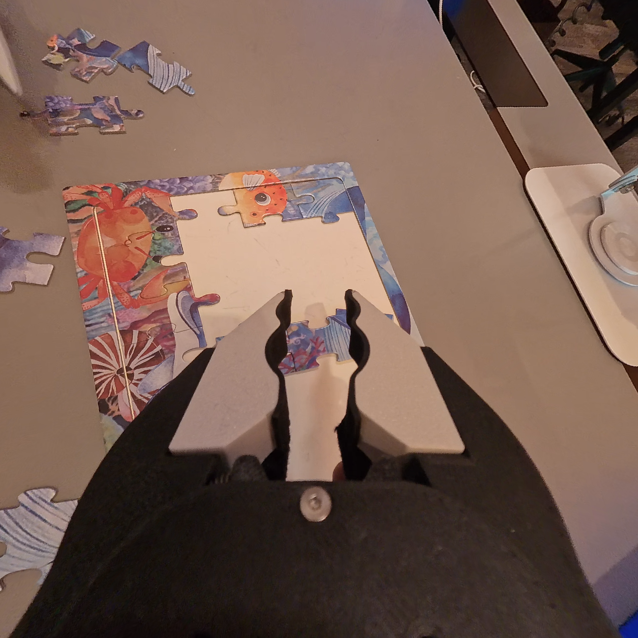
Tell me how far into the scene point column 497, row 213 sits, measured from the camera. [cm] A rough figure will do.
27 centimeters.

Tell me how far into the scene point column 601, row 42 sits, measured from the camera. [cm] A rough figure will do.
218 centimeters.

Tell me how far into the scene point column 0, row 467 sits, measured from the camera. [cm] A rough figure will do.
14 centimeters.

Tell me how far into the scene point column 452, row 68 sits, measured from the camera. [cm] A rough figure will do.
32 centimeters.

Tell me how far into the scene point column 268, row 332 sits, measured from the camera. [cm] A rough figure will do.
10 centimeters.

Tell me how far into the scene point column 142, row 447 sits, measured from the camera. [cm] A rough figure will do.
6 centimeters.

